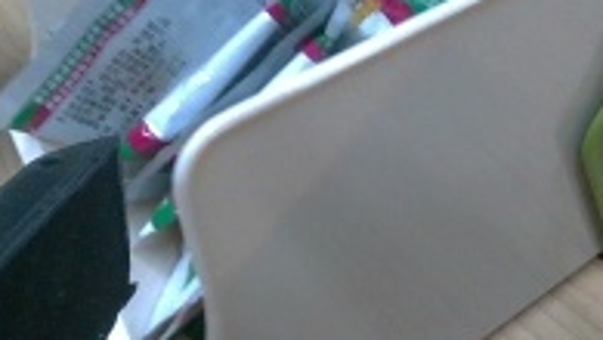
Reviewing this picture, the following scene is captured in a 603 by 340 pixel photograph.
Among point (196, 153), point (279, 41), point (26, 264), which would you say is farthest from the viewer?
point (279, 41)

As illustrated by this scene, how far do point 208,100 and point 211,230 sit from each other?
0.078 metres

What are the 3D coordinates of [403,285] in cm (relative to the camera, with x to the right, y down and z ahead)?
(2.2, 2.5, 14.4)

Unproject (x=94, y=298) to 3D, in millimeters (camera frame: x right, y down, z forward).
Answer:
(-26, 16, 85)

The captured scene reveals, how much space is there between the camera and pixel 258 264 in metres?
0.114

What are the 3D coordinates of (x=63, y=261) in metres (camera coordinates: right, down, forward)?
(-0.027, 0.010, 0.077)

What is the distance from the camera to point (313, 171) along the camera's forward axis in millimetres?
109

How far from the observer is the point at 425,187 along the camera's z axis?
128 millimetres

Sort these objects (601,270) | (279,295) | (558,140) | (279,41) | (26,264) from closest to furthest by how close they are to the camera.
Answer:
1. (26,264)
2. (279,295)
3. (558,140)
4. (279,41)
5. (601,270)

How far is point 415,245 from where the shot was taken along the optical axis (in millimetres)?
138

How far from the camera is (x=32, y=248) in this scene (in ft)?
0.231

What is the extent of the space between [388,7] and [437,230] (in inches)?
4.15

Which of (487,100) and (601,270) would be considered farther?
(601,270)

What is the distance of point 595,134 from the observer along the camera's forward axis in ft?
0.470

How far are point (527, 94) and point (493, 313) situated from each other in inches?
2.84

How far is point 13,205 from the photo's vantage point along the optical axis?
0.248ft

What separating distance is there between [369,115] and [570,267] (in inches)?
4.31

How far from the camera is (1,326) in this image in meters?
0.065

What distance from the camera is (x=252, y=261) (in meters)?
0.112

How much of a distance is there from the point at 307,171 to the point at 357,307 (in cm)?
4.3

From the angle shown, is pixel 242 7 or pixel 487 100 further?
pixel 242 7

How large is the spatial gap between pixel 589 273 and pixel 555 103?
0.085 metres
